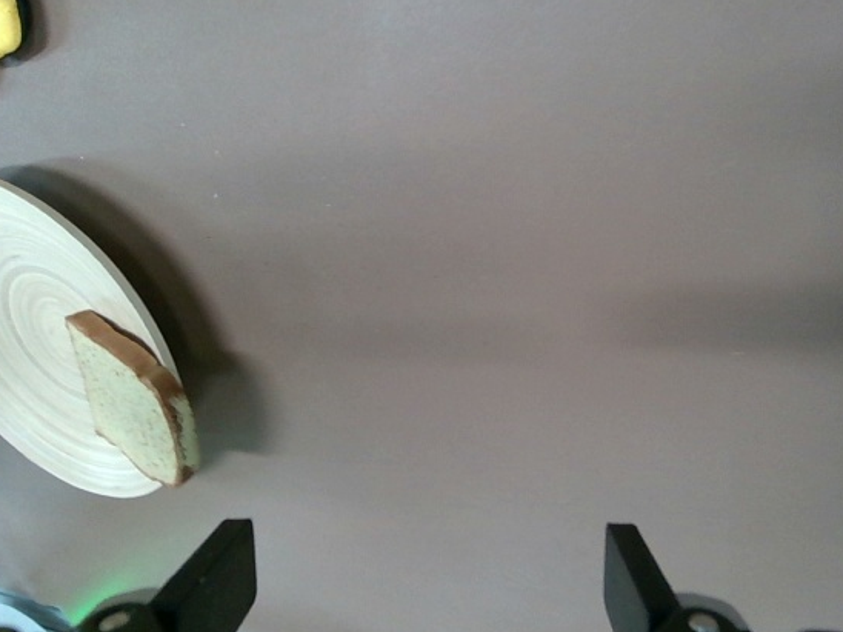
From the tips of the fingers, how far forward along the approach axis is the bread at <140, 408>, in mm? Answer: 263 mm
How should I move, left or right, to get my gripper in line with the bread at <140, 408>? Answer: left
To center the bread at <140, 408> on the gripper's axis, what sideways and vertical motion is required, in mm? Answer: 228 mm left / 35 mm down
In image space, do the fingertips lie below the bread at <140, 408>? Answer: yes
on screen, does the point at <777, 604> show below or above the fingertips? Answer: below
